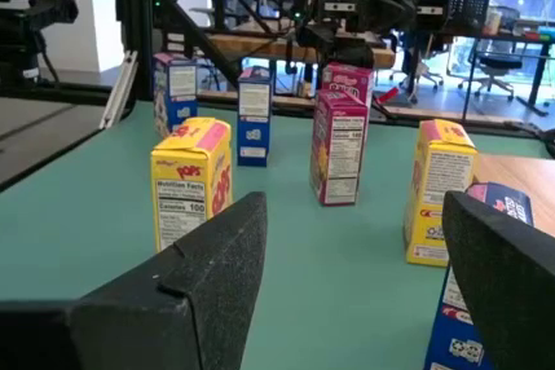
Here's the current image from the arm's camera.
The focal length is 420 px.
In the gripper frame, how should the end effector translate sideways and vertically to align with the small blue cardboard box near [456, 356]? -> right by 7 cm / down by 15 cm
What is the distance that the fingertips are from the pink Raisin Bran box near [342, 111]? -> 34 cm
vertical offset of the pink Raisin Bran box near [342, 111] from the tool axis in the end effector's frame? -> down by 7 cm
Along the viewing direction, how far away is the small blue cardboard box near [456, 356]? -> 25 cm
